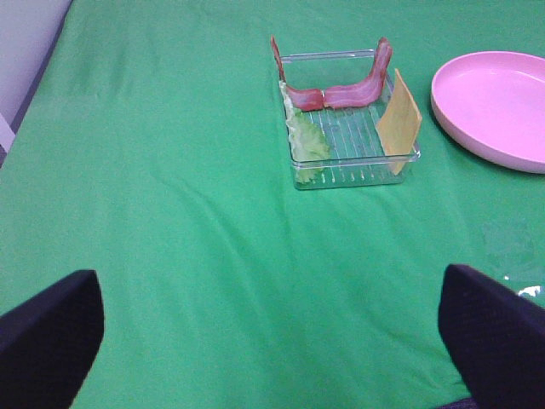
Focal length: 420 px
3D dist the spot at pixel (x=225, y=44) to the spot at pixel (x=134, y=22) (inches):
6.6
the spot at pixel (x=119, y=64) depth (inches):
24.4
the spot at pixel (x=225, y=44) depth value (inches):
25.7
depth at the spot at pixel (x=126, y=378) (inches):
13.4
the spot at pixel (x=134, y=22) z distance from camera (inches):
27.4
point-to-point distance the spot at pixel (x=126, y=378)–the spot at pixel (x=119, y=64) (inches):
17.6
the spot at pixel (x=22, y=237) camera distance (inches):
16.8
